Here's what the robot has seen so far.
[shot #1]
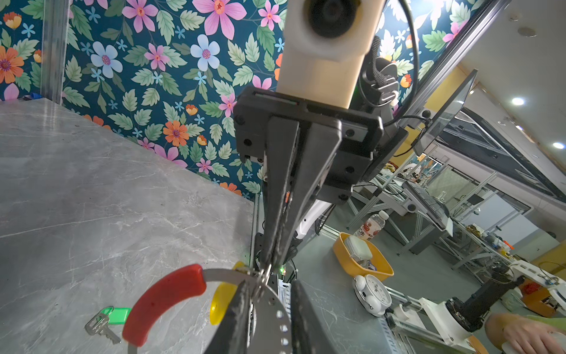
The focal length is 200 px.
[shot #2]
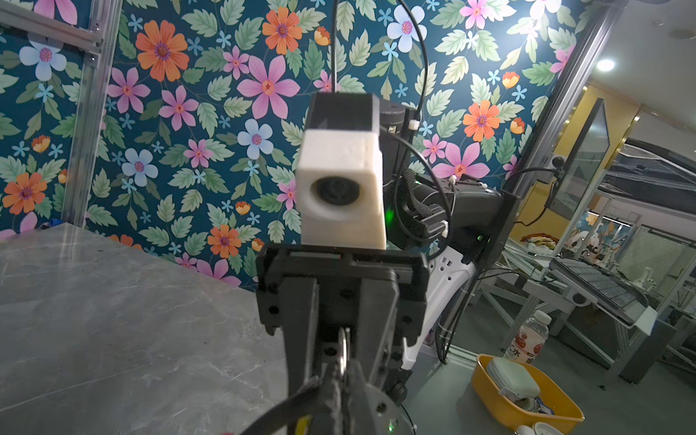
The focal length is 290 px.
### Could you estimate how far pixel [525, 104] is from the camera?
Approx. 69.6 cm

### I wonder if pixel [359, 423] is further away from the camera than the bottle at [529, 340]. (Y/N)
N

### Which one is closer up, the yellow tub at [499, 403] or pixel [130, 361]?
Pixel [130, 361]

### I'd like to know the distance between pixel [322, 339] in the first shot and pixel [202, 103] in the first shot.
Approx. 71.0 cm

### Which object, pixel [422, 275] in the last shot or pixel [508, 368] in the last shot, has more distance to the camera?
Pixel [508, 368] in the last shot

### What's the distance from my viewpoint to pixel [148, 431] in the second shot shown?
Approx. 38.6 cm

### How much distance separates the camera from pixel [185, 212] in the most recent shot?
Approx. 75.2 cm

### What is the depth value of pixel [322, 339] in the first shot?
Approx. 6.1 cm

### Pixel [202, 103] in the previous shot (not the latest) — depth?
Approx. 66.4 cm

